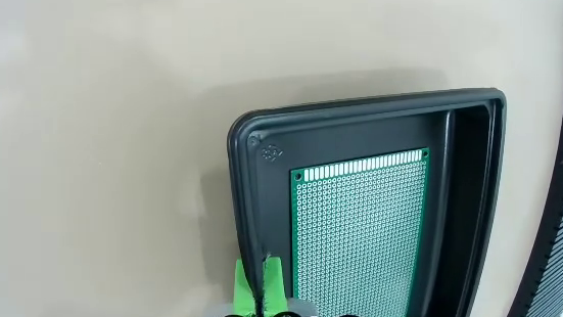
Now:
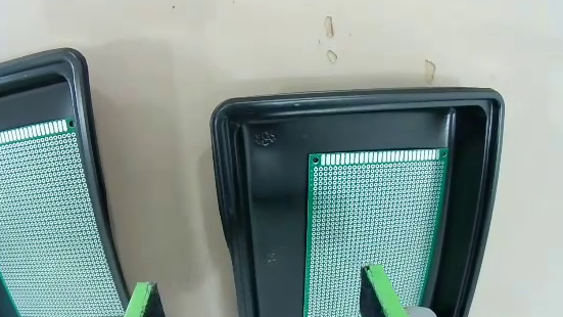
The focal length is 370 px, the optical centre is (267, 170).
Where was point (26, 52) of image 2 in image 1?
out of view
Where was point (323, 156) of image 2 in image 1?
moved
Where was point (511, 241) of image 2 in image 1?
out of view
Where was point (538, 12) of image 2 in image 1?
out of view
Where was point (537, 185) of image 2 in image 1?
out of view
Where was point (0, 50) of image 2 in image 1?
out of view
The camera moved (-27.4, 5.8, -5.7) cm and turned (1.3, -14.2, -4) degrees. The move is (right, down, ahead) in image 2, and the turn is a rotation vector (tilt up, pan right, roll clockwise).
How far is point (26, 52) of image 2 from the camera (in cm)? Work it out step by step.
Match in image 1: out of view, so can't triangulate
Depth by eye ≈ 14.0 cm
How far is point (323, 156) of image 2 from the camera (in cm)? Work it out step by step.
Match in image 1: it moved, so can't triangulate
Depth by eye ≈ 17.6 cm
